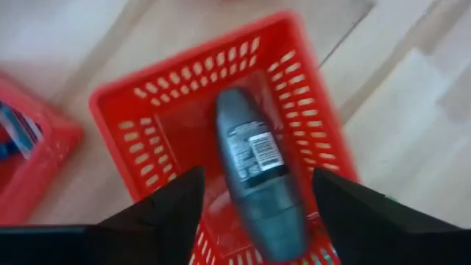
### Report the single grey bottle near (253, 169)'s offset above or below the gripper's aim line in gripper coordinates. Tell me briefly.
It's 2.0 centimeters down.

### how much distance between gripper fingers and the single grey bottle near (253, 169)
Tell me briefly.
Looks like 4.9 centimeters.

